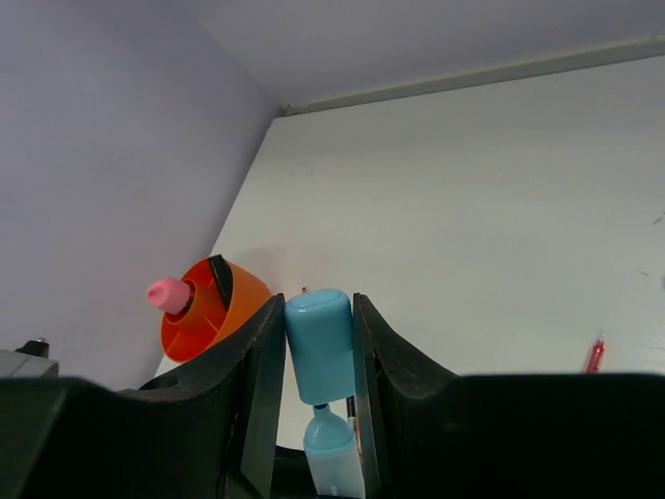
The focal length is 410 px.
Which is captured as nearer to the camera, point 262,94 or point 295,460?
point 295,460

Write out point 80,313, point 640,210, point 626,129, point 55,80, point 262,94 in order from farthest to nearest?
point 262,94 > point 80,313 > point 55,80 > point 626,129 > point 640,210

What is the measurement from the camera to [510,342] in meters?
0.385

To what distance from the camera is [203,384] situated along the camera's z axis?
0.074m

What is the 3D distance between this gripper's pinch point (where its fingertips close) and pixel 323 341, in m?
0.014

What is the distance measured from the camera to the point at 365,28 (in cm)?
59.1

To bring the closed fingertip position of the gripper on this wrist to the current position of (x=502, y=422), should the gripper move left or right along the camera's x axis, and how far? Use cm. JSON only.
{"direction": "right", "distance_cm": 1.8}

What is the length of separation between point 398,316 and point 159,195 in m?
0.471

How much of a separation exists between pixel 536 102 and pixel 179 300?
0.491 meters

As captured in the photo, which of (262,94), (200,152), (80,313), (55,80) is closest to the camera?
(55,80)

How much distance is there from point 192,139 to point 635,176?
656mm

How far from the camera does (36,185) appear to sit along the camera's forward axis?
0.572 m

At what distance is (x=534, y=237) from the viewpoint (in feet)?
1.358

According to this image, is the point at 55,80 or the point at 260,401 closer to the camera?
the point at 260,401

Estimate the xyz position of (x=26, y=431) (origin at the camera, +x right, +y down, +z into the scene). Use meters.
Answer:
(-0.024, 0.014, 0.032)

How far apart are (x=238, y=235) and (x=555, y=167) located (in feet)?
1.654

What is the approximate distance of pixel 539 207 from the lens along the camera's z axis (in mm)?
424

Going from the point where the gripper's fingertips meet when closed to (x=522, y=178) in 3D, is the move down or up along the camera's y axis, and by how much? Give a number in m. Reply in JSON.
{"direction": "up", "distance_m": 0.101}

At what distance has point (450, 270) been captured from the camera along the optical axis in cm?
45.3

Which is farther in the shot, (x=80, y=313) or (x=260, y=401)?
(x=80, y=313)

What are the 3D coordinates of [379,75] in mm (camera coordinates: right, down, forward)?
(74, -289, 668)

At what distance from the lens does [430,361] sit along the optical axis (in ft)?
0.287

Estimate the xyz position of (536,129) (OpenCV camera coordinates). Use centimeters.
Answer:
(23.1, -14.1, 46.5)

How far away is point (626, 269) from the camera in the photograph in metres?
0.354

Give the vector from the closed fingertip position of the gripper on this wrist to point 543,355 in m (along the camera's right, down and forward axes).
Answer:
(0.192, 0.072, 0.215)

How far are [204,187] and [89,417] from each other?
770mm

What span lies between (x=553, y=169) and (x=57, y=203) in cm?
65.6
